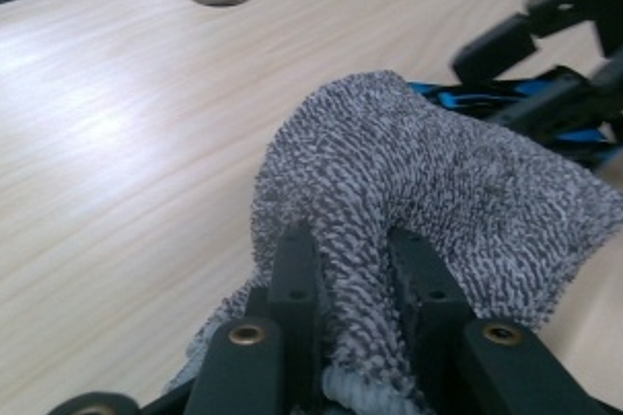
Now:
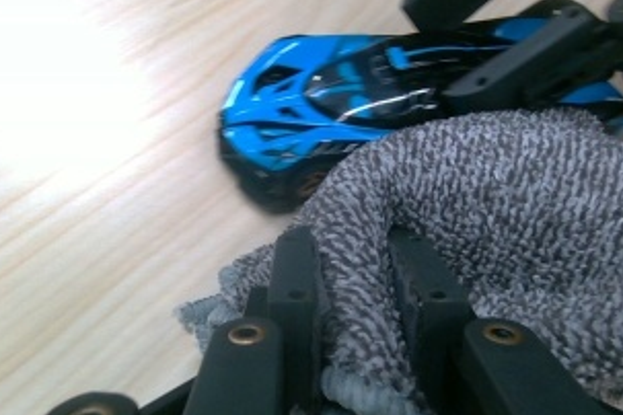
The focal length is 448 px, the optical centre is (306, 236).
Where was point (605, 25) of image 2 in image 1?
[588, 88]
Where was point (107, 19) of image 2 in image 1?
[221, 59]
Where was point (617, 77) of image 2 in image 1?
[604, 125]
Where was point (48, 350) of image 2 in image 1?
[196, 274]
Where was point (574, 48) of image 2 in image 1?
[569, 99]
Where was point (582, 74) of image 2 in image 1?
[575, 117]
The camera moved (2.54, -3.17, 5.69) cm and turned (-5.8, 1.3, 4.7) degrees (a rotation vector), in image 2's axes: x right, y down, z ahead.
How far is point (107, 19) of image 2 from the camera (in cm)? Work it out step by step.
In image 1: (221, 59)
Lens distortion: small
With the camera's turn undone = (221, 59) rotated by (5.8, -1.3, -4.7) degrees = (189, 12)
Disparity in x = 189 − 107 = 82 px
Pixels from centre = 189 − 306 = -117 px
Depth = (focal length × move right − pixels from centre × move ahead) ÷ disparity = (448 × 2.54 − (-117) × 5.69) ÷ 82 = (1137.92 − (-665.73)) ÷ 82 = 1803.65 ÷ 82 = 22.0 cm
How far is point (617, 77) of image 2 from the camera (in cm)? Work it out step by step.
In image 1: (604, 125)
Lens distortion: small
With the camera's turn undone = (604, 125) rotated by (5.8, -1.3, -4.7) degrees = (587, 53)
Disparity in x = 587 − 617 = -30 px
Pixels from centre = 587 − 306 = 281 px
Depth = (focal length × move right − pixels from centre × move ahead) ÷ disparity = (448 × 2.54 − 281 × 5.69) ÷ (-30) = (1137.92 − 1598.89) ÷ (-30) = -460.97 ÷ (-30) = 15.4 cm
